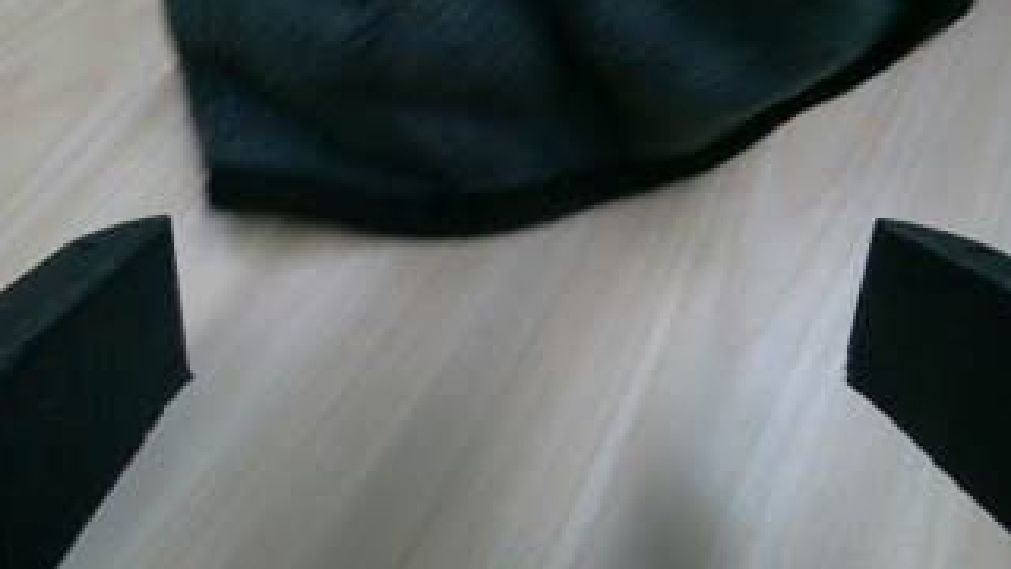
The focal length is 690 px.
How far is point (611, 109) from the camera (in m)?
0.155
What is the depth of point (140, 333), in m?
0.075
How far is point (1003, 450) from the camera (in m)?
0.068
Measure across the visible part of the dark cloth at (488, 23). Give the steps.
Real size ~ 20.5 cm
Edge pixels: (172, 23), (949, 23)
Size in pixels = 949 - 172 = 777 px
